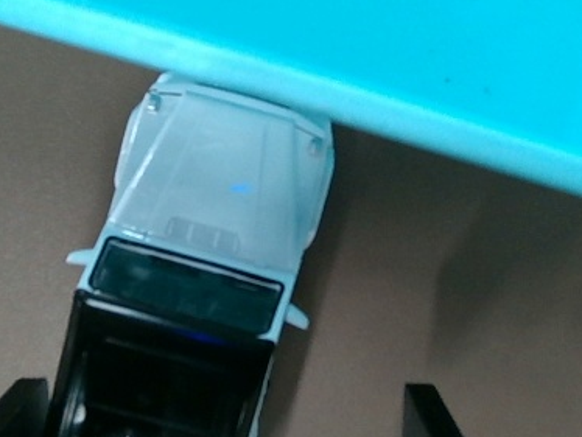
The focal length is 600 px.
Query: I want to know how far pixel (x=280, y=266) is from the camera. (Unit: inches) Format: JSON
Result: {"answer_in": 5.6}
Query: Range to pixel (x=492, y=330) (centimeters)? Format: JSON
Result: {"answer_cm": 17.8}
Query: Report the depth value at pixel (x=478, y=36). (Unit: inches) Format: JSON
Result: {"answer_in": 6.5}
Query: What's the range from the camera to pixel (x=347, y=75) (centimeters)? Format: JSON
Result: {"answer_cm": 16.6}
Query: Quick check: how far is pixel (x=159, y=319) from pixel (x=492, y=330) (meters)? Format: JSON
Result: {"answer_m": 0.100}
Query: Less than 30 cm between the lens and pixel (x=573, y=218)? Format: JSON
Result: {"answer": true}
